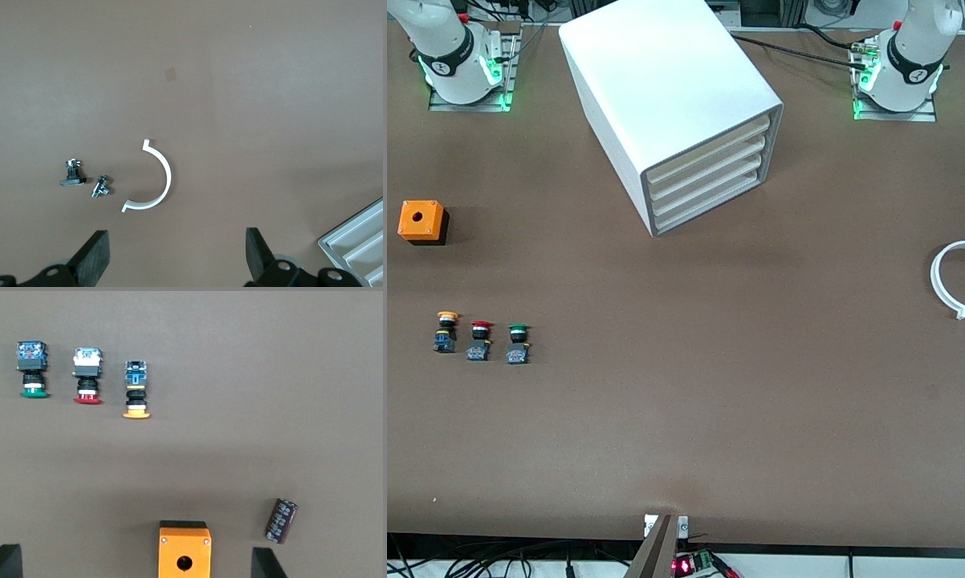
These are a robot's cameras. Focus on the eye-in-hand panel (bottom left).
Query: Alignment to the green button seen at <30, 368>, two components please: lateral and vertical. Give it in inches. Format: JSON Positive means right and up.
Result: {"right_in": -6.9, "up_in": 3.1}
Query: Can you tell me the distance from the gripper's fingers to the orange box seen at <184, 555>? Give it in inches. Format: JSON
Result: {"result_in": 15.8}
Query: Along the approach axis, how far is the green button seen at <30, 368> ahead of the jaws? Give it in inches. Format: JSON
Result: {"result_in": 15.6}
